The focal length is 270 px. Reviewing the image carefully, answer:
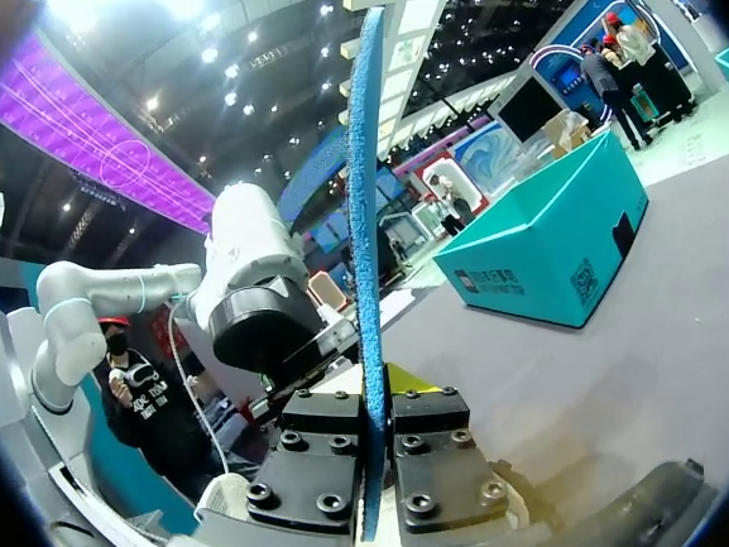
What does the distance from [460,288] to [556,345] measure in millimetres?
307

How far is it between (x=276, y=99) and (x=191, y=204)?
12.103 feet

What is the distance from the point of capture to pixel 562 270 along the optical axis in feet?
0.745

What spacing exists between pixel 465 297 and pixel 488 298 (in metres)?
0.123

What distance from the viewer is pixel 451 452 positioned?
0.201 ft

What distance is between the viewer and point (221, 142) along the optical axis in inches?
222.51

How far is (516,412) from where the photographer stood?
21.4 cm

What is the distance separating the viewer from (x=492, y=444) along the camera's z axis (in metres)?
0.200

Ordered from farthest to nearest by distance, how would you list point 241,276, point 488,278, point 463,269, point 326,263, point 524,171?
point 326,263 > point 524,171 > point 463,269 > point 488,278 > point 241,276

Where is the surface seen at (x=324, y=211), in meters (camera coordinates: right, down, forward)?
(-1.238, -1.879, 7.949)

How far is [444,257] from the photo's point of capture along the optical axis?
51.7 centimetres

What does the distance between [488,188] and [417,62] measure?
4.467 m

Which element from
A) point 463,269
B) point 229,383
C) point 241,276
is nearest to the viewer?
point 241,276

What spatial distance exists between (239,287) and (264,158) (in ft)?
26.754

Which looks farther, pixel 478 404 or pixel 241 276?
pixel 478 404

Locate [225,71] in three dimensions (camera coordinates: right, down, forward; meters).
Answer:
(-3.130, -4.399, 4.038)

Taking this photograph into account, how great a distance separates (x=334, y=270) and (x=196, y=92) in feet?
20.236

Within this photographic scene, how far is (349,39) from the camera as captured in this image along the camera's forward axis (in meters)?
4.935

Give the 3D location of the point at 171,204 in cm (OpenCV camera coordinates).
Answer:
(-532.7, -185.8, 577.6)

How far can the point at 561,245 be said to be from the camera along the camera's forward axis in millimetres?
227

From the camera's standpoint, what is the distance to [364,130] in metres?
0.072

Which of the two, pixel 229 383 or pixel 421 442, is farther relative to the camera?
pixel 229 383

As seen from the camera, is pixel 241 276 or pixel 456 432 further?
pixel 241 276
